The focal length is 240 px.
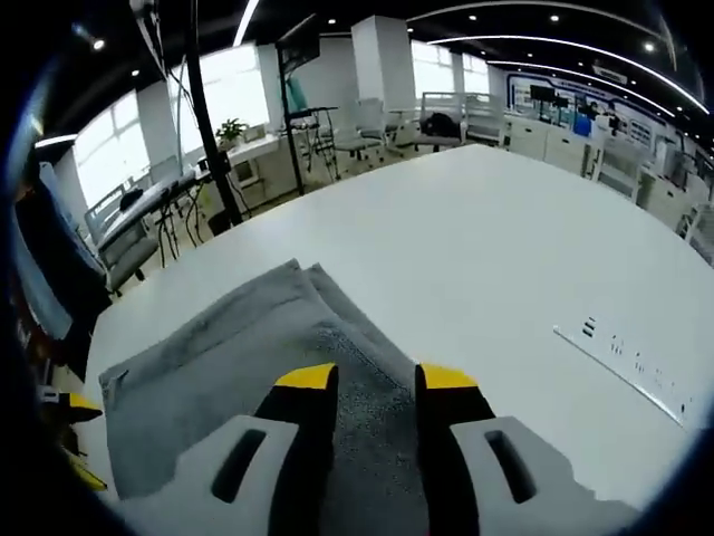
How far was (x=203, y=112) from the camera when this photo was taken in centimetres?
39.6

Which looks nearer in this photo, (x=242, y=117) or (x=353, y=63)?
(x=242, y=117)

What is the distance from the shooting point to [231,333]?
0.19 meters

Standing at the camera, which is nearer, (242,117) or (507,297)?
(507,297)

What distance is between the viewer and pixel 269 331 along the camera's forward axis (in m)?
0.20

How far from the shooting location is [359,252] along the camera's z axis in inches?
10.83

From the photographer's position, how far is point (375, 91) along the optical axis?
320.4 cm

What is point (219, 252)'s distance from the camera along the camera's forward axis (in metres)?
0.32

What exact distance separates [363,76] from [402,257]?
438.7 centimetres

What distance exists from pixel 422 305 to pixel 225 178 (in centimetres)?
59.3

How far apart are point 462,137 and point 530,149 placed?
2.371ft

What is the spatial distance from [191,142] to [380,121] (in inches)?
125.14

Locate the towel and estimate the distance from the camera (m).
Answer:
[223,357], 0.172 m

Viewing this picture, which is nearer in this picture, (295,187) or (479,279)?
(479,279)

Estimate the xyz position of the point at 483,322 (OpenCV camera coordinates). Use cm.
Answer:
(9.7, 5.3, 17.9)

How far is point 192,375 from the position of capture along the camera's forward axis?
154 mm

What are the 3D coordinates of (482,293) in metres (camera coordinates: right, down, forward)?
(0.107, 0.031, 0.204)

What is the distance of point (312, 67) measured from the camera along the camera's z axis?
3.20 meters

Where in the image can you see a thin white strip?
(625, 357)

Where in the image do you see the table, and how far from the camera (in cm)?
(502, 246), 25.4 cm
